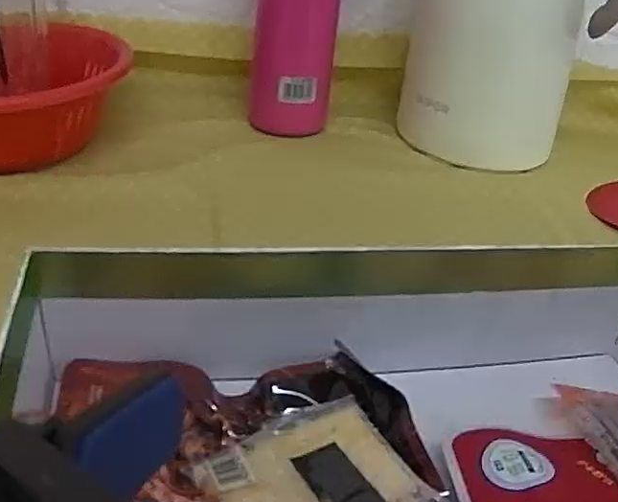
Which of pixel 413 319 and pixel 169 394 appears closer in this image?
pixel 169 394

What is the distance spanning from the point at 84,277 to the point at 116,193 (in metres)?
0.182

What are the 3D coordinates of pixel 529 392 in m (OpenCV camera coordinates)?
(0.100, 0.067, 0.315)

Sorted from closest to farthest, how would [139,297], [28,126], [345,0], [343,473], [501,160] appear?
[343,473] → [139,297] → [28,126] → [501,160] → [345,0]

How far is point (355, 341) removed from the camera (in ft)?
1.002

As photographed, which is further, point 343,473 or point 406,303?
point 406,303

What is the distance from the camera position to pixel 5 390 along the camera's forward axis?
21.4 cm

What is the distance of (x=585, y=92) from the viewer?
611 millimetres

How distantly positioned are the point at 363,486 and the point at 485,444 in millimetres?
77

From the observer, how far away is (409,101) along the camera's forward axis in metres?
0.546

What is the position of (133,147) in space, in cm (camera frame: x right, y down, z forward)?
(-12.8, -7.3, 50.2)

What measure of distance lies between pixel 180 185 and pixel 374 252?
0.693 feet

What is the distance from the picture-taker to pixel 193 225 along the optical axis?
0.422m

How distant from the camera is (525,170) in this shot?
53.9cm

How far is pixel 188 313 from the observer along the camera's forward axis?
285 millimetres

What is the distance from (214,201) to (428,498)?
0.281m

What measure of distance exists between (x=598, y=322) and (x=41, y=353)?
25.3cm

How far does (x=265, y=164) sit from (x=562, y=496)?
325 millimetres

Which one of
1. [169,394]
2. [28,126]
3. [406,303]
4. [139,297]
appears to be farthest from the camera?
[28,126]

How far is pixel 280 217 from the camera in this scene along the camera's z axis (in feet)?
1.443

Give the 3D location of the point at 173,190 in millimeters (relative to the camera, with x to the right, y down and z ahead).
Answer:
(-87, -38, 454)

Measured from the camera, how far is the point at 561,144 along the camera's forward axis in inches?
23.08

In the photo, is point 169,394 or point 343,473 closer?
point 169,394
